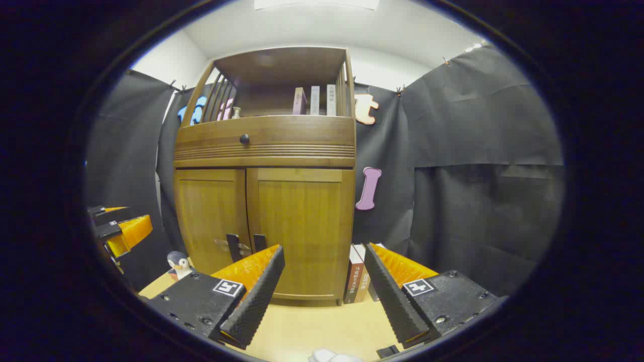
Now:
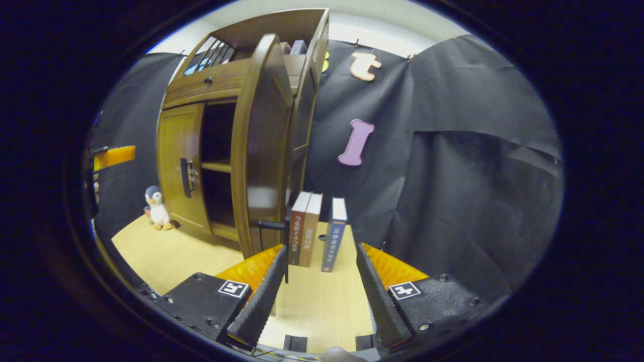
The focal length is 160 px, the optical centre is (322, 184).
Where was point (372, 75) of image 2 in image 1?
[373, 118]
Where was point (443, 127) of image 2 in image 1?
[444, 162]
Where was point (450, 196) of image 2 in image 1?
[458, 218]
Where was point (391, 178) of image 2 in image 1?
[401, 213]
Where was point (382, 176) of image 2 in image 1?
[393, 211]
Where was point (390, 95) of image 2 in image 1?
[390, 136]
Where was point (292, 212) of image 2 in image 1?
[352, 265]
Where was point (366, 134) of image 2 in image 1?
[375, 179]
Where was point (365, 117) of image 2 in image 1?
[373, 163]
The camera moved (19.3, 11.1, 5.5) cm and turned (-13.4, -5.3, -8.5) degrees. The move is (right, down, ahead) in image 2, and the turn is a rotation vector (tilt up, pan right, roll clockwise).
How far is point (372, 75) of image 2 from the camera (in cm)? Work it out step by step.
In image 1: (373, 118)
Lens distortion: too large to triangulate
Estimated depth ≈ 72.6 cm
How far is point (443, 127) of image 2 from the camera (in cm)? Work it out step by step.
In image 1: (444, 162)
Lens distortion: too large to triangulate
Estimated depth ≈ 52.3 cm
